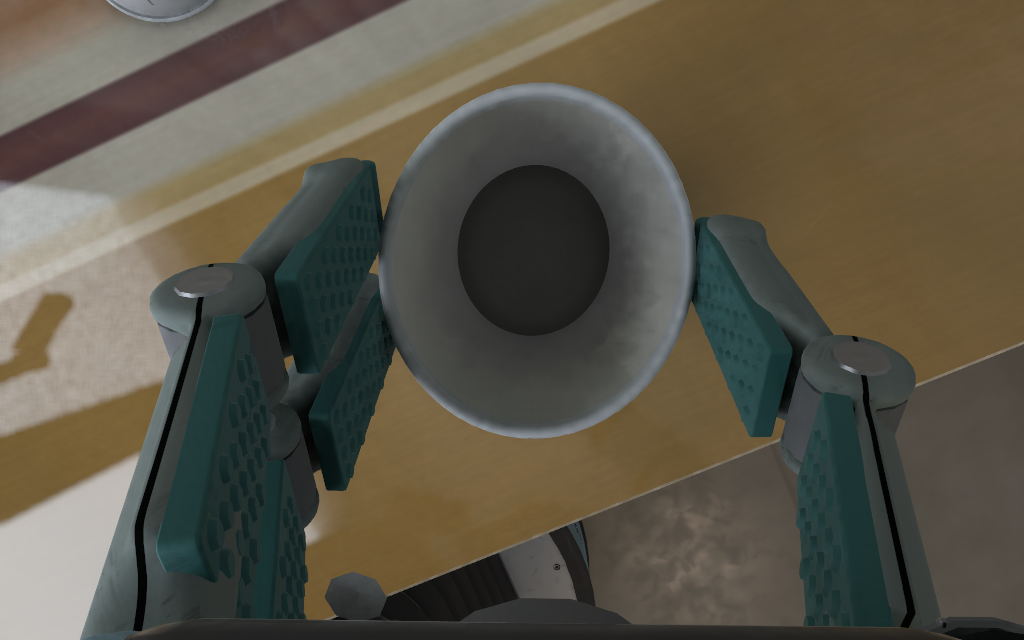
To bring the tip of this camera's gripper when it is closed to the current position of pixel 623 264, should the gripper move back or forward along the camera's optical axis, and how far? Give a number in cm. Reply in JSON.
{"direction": "forward", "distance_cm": 5.6}

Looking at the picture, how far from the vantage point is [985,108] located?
11.19 inches

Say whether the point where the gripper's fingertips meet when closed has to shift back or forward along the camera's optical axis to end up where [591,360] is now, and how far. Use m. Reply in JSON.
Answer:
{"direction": "forward", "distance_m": 0.038}

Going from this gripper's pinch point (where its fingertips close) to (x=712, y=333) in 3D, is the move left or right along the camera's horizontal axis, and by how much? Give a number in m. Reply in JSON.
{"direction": "right", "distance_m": 0.033}

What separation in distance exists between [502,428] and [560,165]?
0.296 ft

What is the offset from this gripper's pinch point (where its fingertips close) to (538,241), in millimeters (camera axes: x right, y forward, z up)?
(3, 75, 19)

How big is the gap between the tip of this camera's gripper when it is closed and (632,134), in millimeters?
37

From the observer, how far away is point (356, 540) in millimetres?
315

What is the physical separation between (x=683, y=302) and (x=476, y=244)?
87mm

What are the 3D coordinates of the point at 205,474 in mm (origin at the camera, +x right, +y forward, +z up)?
(-29, 63, -14)

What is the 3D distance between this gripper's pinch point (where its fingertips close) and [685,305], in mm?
30

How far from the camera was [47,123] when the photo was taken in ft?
0.986

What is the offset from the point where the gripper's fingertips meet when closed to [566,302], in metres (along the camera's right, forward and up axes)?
(0.012, 0.078, 0.000)

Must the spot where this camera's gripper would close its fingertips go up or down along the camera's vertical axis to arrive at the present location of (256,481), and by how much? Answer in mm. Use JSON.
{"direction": "down", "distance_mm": 25}

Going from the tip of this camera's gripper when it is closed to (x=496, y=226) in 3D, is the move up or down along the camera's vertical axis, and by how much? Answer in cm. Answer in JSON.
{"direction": "up", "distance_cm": 2.4}

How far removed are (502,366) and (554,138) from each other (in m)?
0.060

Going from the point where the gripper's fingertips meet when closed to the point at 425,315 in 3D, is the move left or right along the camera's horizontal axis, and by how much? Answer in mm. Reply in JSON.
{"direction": "left", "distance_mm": 26}

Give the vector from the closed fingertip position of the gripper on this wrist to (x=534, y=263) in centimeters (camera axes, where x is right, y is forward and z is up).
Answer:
(0.2, 7.6, 1.2)

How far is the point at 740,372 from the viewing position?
0.111 metres
